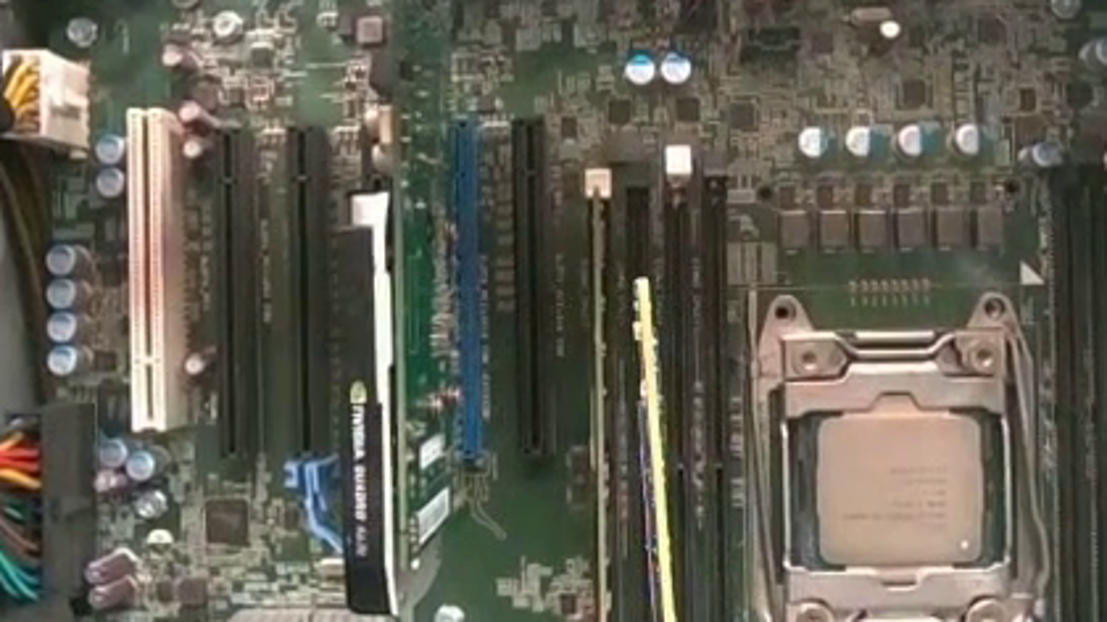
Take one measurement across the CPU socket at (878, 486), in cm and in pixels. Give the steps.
True size ≈ 7.5 cm
Opposite edges: (752, 486), (1031, 486)
Size in pixels = 1031 - 752 = 279 px
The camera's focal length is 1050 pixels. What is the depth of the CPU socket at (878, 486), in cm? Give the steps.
Depth = focal length · true size / size in pixels = 1050 · 7.5 / 279 = 28.2 cm
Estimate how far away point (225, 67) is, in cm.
28.9
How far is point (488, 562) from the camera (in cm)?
28.6
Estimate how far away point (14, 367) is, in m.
0.28
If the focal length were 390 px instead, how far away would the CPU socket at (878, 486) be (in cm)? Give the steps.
Depth = focal length · true size / size in pixels = 390 · 7.5 / 279 = 10.5 cm
